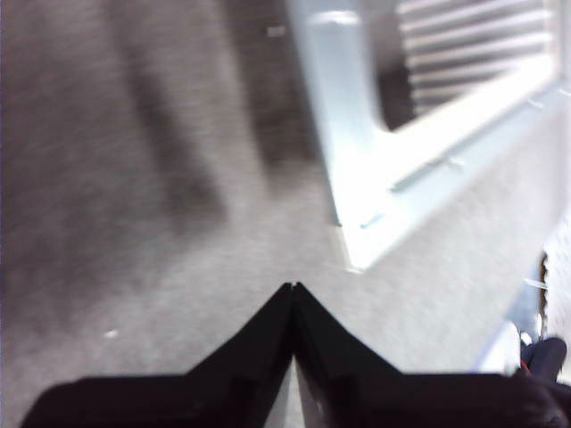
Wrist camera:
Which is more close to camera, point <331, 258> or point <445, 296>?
point <331, 258>
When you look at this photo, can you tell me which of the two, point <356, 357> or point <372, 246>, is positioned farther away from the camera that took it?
point <372, 246>
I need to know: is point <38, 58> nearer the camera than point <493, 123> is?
yes
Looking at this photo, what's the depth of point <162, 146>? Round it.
around 14 cm
